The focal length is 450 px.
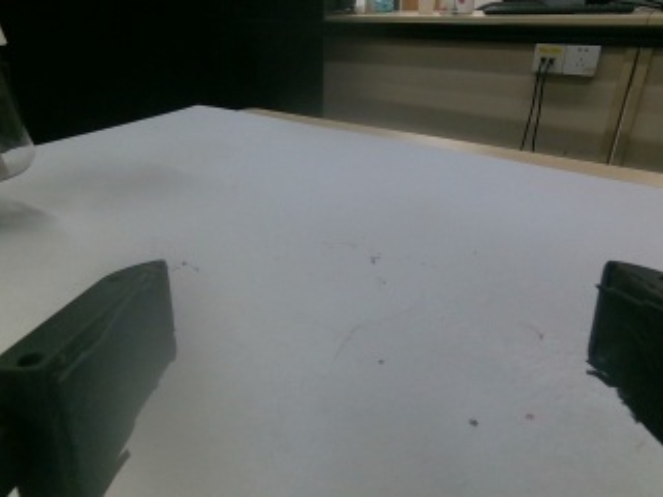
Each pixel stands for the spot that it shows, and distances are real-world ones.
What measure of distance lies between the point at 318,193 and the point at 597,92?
1.260 meters

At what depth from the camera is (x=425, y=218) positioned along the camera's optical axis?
320 mm

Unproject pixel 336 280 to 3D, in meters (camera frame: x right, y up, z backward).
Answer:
(0.003, -0.018, -0.258)

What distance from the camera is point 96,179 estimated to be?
42.1 centimetres

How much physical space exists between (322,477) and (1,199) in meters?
0.385

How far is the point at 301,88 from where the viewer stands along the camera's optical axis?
53.54 inches

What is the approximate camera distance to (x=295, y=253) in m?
0.286

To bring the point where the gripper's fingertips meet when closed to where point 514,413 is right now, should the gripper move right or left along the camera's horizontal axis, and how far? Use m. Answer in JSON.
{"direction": "right", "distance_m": 0.060}

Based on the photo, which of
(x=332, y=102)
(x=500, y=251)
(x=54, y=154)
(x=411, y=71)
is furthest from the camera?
(x=332, y=102)

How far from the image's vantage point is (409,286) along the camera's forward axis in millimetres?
249

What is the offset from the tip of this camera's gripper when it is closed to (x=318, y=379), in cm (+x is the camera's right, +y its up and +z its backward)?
(-1.6, -5.0, -8.0)

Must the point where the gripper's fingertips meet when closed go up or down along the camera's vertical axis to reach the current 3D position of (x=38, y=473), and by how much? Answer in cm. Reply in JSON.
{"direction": "down", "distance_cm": 2.4}

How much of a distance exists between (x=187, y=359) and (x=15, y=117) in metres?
0.234

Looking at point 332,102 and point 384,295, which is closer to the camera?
point 384,295

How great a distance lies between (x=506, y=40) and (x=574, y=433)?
1.436m

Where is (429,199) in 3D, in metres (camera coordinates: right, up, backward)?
(0.076, 0.038, -0.348)

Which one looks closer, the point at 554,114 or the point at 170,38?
the point at 170,38

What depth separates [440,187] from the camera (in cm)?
36.9

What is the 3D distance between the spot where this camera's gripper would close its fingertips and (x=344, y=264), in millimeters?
160

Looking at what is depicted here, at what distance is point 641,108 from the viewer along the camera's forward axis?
1235 millimetres

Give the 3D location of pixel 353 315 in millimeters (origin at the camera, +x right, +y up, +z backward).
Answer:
(11, -34, -230)

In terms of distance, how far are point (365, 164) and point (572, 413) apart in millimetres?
296

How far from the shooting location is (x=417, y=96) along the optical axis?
1576 mm

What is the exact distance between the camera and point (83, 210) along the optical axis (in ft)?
1.189

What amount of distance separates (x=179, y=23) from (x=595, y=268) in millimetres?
948

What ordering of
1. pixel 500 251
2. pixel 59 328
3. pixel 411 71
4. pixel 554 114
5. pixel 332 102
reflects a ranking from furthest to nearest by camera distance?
pixel 332 102, pixel 411 71, pixel 554 114, pixel 500 251, pixel 59 328

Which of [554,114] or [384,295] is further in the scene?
[554,114]
